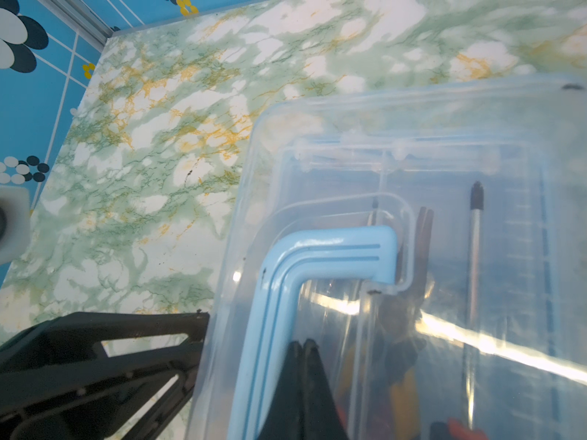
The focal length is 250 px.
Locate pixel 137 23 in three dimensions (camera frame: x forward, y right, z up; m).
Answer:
(0.485, -0.311, 0.368)

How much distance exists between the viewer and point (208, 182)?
0.978 feet

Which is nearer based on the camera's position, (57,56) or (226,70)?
(226,70)

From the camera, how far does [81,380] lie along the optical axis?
100mm

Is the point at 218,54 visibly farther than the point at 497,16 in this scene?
Yes

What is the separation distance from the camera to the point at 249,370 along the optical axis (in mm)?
94

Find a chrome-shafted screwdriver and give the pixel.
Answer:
(474, 228)

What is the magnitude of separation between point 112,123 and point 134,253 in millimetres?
233

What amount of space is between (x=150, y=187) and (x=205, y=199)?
0.099m

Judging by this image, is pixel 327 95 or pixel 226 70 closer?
pixel 327 95

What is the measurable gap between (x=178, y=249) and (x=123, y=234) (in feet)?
0.336

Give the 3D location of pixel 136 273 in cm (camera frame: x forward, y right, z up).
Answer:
(30.4, -19.0, -6.1)

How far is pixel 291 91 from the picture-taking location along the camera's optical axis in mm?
287

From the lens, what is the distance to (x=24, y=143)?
460 mm

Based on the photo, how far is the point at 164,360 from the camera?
0.115 meters

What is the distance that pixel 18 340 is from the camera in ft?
0.432

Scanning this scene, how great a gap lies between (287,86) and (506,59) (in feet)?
0.692

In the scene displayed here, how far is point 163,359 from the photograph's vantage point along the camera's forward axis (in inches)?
4.53

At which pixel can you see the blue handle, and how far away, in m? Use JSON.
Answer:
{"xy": [327, 248], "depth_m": 0.099}
